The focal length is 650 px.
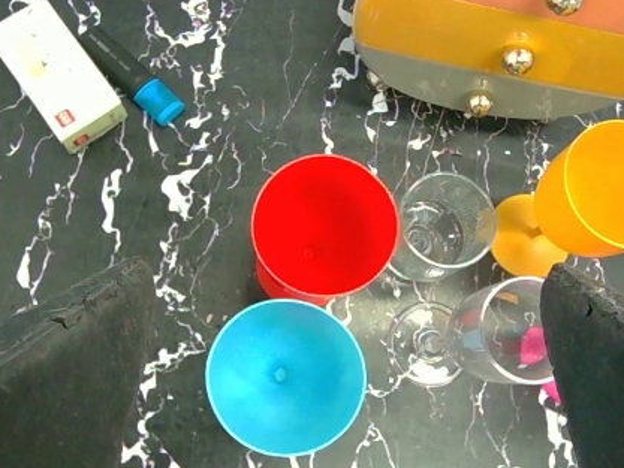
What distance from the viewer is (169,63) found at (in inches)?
21.94

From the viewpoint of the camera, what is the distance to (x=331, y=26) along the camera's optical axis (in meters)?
0.577

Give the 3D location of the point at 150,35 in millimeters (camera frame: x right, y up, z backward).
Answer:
(-139, 173, -561)

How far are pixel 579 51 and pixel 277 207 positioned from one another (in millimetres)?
232

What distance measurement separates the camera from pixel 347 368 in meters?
0.366

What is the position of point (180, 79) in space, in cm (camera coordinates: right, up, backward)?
(-11.2, 13.2, -55.5)

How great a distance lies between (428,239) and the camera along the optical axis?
53.0 centimetres

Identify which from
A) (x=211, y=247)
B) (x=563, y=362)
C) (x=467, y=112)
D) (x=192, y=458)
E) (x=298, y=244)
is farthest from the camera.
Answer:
(x=467, y=112)

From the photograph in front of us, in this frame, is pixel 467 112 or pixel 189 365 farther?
pixel 467 112

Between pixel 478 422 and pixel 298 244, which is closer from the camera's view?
pixel 298 244

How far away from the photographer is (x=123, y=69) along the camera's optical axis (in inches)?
21.24

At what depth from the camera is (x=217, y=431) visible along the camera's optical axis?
0.501m

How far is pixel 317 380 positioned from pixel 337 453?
0.139m

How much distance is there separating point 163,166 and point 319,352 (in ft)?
0.765

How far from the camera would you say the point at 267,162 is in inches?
21.48

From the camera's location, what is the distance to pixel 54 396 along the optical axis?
10.4 centimetres

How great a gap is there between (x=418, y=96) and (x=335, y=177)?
0.593ft

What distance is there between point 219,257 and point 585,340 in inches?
16.78

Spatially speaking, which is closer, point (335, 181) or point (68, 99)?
point (335, 181)

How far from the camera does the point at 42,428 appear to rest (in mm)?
100

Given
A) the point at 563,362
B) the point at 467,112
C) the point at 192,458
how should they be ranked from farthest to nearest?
1. the point at 467,112
2. the point at 192,458
3. the point at 563,362

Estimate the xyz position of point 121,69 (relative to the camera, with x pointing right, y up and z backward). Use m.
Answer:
(-0.156, 0.137, -0.540)

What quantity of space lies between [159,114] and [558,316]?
17.67 inches
